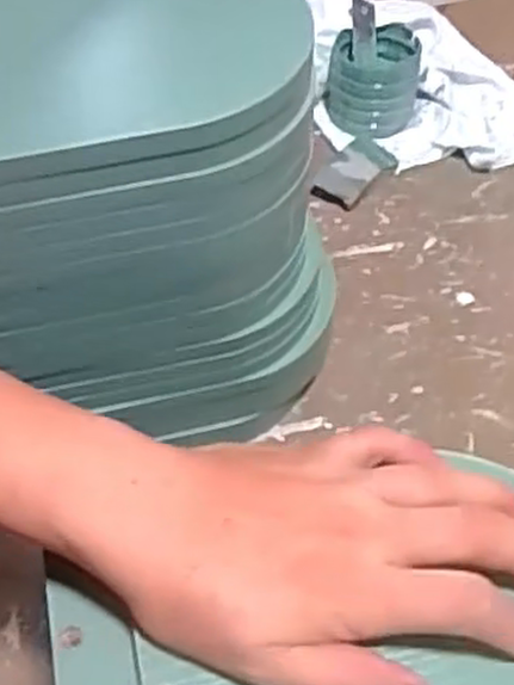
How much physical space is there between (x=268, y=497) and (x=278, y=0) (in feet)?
0.740

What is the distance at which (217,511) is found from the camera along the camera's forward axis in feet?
0.971

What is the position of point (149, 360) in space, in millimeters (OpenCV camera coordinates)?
(-54, 9, 449)

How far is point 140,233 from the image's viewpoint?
383 millimetres

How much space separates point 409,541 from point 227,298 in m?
0.171

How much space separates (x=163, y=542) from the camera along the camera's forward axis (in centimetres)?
28.8

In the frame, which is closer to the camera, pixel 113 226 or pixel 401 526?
pixel 401 526

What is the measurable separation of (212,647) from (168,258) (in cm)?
17.7

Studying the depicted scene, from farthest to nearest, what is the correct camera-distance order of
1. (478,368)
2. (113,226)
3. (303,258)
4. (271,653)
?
(478,368), (303,258), (113,226), (271,653)

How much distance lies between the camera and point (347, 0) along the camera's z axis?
69.8 cm

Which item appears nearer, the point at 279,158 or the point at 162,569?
the point at 162,569

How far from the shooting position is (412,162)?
68.8cm

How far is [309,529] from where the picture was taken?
296 millimetres

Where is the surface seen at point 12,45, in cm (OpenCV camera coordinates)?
(-10.8, -13.1, 39.5)

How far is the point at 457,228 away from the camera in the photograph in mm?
642

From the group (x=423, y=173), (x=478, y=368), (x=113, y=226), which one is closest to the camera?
(x=113, y=226)

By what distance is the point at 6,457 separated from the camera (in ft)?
0.960

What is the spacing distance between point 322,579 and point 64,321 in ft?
0.611

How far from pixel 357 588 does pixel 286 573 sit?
0.024 meters

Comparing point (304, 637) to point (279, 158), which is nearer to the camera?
point (304, 637)

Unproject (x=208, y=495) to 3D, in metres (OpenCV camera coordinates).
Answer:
(-0.016, 0.051, 0.299)

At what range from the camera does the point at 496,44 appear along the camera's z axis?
801 mm

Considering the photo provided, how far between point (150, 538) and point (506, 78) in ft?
1.849
